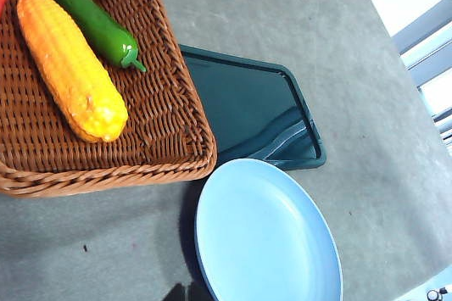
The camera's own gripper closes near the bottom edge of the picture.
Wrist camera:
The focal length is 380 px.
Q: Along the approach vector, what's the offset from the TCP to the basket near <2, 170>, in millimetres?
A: 111 millimetres
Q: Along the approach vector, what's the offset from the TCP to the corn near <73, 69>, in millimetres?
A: 204 millimetres
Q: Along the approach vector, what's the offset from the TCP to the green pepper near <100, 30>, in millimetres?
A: 275 millimetres
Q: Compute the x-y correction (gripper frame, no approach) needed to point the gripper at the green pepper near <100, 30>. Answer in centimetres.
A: left by 7.9 centimetres, up by 9.3 centimetres
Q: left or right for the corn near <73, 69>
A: left
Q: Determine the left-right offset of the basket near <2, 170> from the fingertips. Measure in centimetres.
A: left by 10.8 centimetres
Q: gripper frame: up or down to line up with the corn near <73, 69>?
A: up
